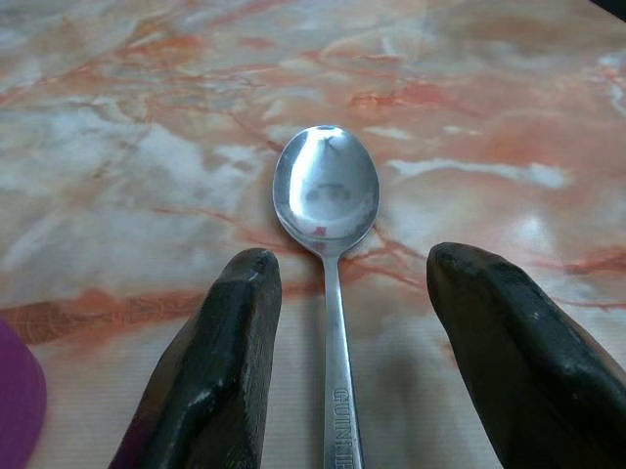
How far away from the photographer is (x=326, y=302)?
117 millimetres

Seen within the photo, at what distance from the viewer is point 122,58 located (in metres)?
0.252

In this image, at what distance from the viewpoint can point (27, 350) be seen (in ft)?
0.355

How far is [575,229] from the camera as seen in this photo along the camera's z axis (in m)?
0.134

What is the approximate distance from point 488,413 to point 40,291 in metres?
0.137

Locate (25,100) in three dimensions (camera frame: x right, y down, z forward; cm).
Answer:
(-15.8, -7.3, 21.7)

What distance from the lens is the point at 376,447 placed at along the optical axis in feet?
0.304

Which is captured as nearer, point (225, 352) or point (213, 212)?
point (225, 352)

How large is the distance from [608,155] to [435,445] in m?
0.141

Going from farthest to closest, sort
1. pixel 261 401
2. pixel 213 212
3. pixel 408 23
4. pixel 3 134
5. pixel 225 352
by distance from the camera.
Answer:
pixel 408 23 → pixel 3 134 → pixel 213 212 → pixel 261 401 → pixel 225 352

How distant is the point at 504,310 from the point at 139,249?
11.9 centimetres

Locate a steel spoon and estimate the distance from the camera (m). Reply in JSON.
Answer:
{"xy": [326, 191], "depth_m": 0.146}

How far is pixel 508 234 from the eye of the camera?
0.442 feet

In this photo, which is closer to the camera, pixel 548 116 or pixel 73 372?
pixel 73 372

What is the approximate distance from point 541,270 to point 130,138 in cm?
17.8

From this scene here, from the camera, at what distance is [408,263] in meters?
0.129

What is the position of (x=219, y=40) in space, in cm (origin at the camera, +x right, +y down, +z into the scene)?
(-6.2, -12.8, 26.4)

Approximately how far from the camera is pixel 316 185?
0.485 feet
